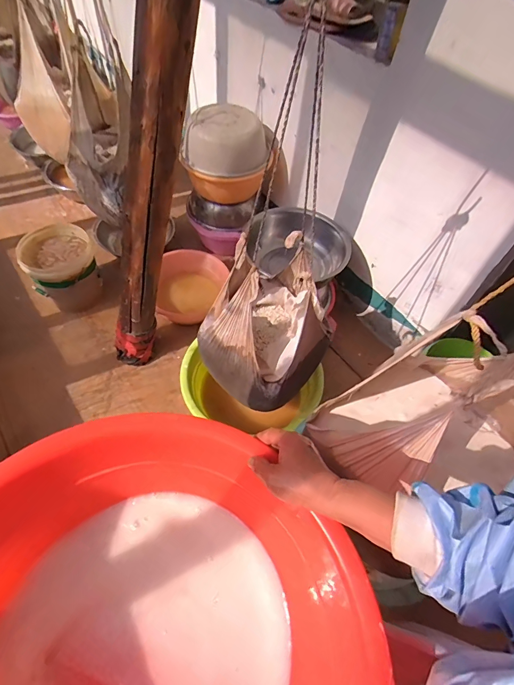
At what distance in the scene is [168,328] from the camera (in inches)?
60.76

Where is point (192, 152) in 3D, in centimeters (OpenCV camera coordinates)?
(-24.3, -72.0, 143.4)

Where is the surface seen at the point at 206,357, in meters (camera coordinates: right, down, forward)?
(-0.144, 0.042, 1.077)

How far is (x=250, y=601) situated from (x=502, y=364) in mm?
534

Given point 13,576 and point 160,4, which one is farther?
point 160,4

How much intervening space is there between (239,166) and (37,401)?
1.112 m

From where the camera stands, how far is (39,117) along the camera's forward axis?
5.493 feet

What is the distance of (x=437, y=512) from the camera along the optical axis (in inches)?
12.84

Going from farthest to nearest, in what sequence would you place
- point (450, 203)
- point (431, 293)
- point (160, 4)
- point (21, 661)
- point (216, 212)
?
point (216, 212) > point (431, 293) > point (450, 203) > point (160, 4) > point (21, 661)

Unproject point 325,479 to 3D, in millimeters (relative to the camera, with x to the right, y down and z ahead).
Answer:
(67, 133, 369)

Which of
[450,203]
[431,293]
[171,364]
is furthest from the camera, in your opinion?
[171,364]

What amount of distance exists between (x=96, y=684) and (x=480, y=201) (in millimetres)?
1264

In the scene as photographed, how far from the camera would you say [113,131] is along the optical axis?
1.456 m

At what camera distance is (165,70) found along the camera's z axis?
2.447 feet

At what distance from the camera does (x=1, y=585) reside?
1.398 ft

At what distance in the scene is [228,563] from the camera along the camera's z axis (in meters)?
0.505

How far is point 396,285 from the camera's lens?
1.401m

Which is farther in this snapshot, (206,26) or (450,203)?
(206,26)

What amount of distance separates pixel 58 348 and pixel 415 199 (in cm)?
136.8

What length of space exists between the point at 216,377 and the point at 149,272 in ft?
1.236

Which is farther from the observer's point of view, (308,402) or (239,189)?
(239,189)

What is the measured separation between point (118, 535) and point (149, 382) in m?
0.926

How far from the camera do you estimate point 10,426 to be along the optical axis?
4.185 feet
